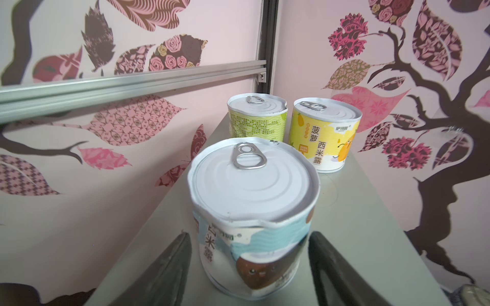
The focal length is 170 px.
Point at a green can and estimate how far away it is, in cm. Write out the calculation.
Location: (256, 118)
Opposite edges: (228, 113), (286, 118)
Size in the image = sqrt((286 - 228)^2 + (118 - 113)^2) = 58 px
Actual size: about 6.6 cm
Distance = focal length * actual size / size in the image = 170 * 6.6 / 58 = 19.3 cm
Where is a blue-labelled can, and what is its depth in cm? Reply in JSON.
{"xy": [252, 190], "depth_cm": 8.8}
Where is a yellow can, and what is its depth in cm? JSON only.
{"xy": [325, 135], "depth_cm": 18.0}
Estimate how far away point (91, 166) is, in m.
0.281
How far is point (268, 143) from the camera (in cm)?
13.0
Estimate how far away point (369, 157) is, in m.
0.459
